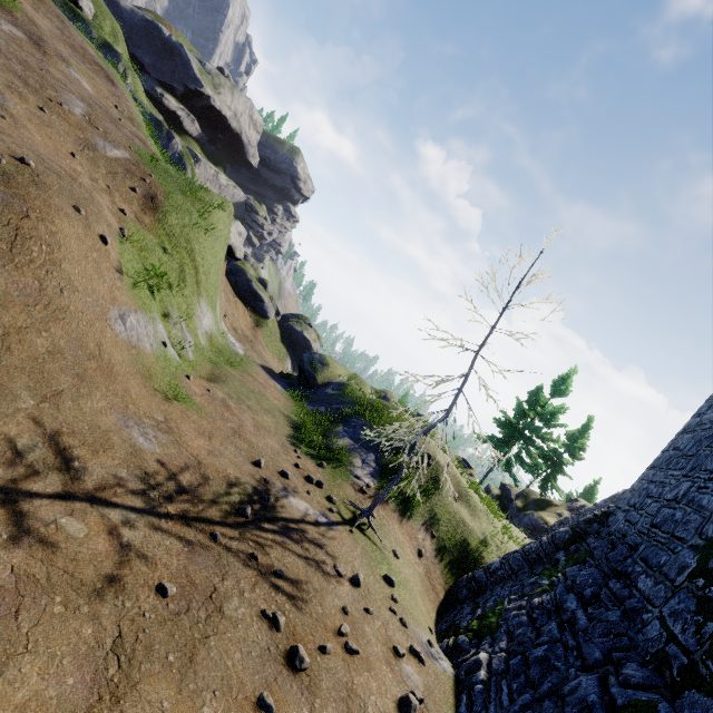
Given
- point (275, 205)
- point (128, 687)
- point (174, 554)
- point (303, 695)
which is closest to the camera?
point (128, 687)

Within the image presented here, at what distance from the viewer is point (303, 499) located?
29.7ft

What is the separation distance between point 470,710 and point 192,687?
4.61 metres

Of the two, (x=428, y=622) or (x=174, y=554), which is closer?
(x=174, y=554)

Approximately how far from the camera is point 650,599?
5.24m

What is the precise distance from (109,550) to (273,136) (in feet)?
283

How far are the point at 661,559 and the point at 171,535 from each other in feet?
25.2

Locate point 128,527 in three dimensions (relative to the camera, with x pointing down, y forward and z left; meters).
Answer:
(2.27, 4.72, 3.02)

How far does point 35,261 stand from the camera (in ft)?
23.1

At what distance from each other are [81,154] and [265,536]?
1476 cm

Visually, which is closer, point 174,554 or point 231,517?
point 174,554

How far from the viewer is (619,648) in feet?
15.7

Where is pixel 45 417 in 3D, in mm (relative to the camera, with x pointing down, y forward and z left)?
(913, 5359, 4681)

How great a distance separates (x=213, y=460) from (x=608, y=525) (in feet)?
33.5

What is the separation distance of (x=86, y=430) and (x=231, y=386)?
824cm

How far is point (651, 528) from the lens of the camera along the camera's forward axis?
23.1 feet

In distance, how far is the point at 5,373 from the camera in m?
5.42

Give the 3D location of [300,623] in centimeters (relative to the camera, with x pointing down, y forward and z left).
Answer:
(390, 521, 82)

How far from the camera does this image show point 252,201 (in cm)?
7219

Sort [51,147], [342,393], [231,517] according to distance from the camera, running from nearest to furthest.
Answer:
[231,517] → [51,147] → [342,393]

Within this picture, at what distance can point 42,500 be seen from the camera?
4223mm

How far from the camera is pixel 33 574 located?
3.48 metres

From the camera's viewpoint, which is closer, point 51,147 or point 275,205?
point 51,147
